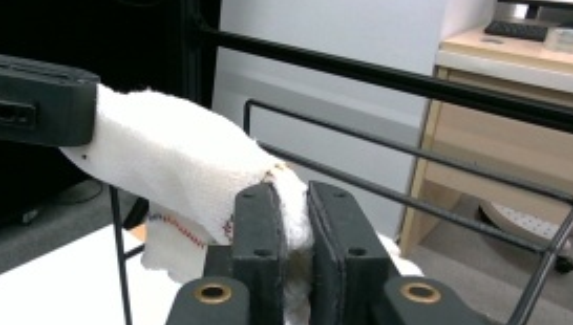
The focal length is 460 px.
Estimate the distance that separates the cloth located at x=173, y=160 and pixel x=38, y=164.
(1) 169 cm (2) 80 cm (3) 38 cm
(1) 169 cm
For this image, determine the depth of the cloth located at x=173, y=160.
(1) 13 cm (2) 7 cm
(1) 13 cm
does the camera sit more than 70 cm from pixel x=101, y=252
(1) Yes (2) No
(2) No
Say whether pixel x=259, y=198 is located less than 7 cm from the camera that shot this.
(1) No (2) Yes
(1) No
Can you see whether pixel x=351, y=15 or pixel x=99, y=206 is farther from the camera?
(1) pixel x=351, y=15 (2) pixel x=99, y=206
(2) pixel x=99, y=206
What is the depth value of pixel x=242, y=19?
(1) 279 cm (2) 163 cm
(2) 163 cm
